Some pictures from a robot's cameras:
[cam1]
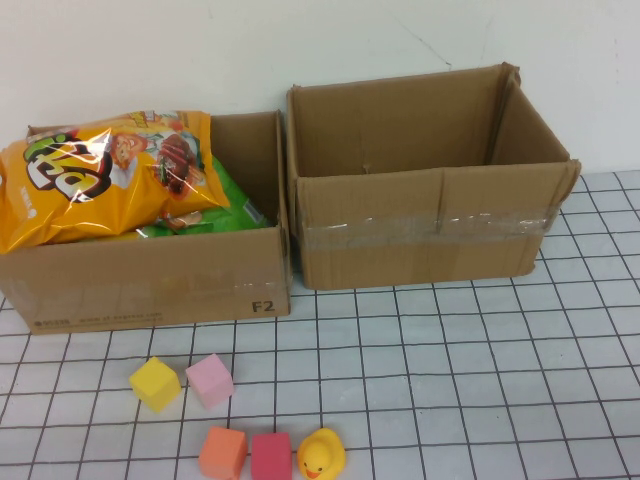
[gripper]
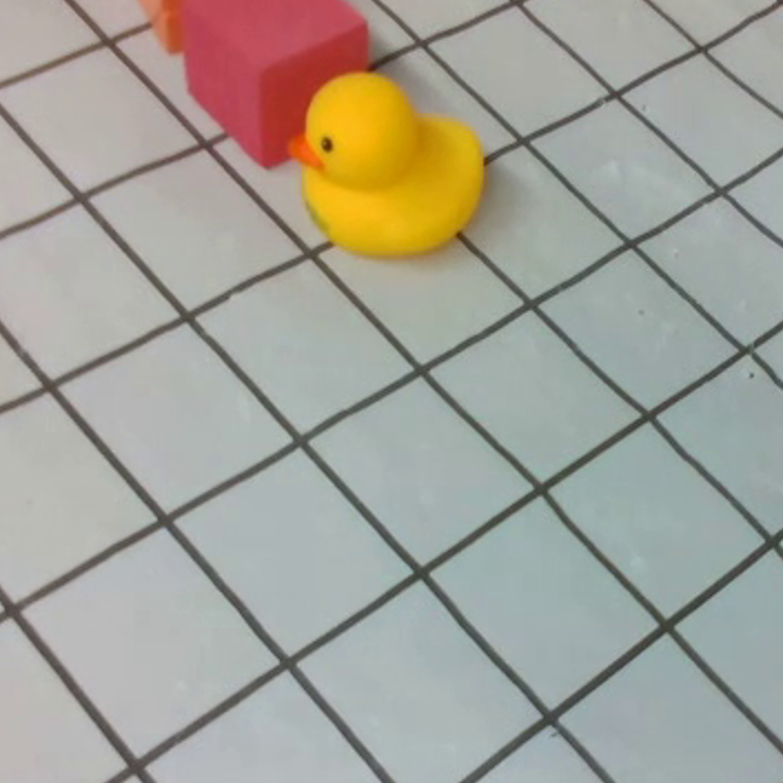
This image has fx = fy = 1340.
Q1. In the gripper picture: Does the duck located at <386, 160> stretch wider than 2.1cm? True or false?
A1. true

